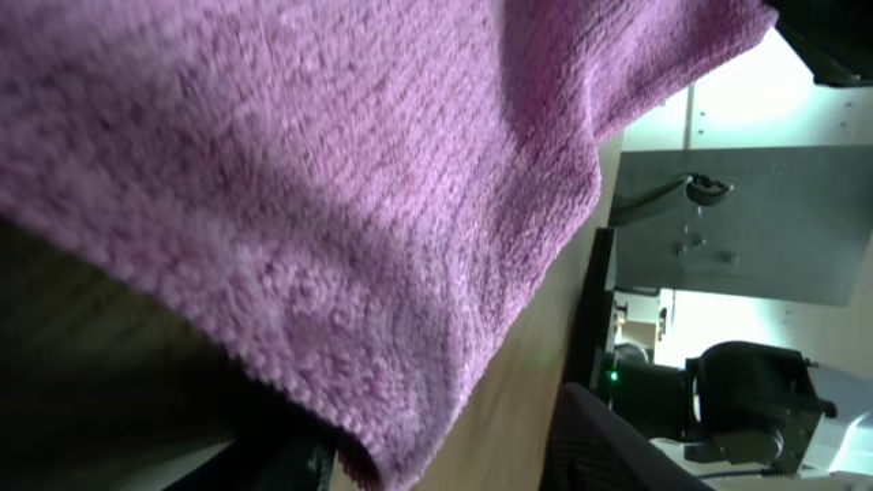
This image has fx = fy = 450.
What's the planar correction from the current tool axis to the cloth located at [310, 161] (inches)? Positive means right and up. [-1.0, 1.9]
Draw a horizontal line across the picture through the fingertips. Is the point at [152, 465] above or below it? below
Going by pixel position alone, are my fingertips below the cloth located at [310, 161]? yes
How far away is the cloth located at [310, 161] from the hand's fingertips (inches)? 2.2
